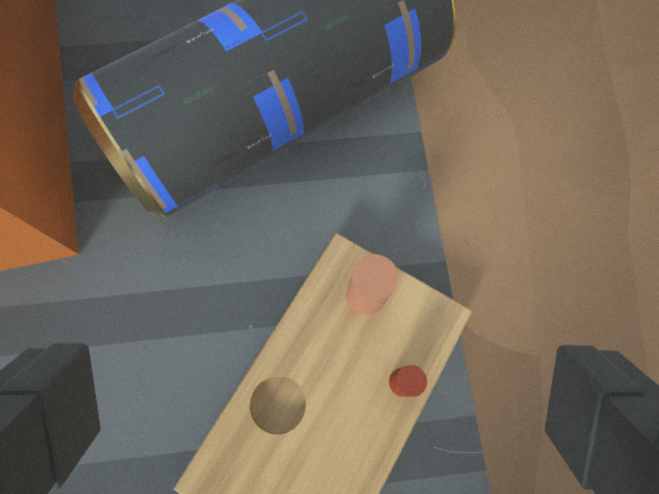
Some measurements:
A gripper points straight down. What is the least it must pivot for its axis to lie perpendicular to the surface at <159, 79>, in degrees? 3 degrees
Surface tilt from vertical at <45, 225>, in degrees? 0 degrees
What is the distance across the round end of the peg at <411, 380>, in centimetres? 0.9 cm
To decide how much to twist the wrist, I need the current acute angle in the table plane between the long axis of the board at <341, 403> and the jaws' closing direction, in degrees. 59 degrees
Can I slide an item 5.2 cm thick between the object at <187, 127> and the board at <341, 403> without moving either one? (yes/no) no
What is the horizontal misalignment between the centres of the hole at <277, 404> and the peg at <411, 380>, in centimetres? 4.3 cm
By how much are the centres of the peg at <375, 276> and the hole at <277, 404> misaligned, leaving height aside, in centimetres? 4.8 cm
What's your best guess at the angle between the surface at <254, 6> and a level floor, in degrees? 17 degrees
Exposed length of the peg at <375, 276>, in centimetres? 2.8 cm
